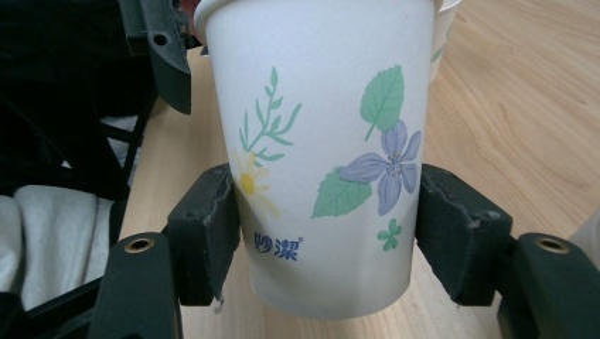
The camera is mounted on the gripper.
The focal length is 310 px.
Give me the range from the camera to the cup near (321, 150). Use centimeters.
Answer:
7.1 centimeters.
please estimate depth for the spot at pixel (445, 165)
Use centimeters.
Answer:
24.3 centimeters.
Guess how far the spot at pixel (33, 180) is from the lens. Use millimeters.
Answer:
330 millimeters.
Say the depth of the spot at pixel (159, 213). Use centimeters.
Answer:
26.6 centimeters.
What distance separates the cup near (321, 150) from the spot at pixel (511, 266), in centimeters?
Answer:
4.7 centimeters.
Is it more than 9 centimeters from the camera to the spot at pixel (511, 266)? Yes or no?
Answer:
No.
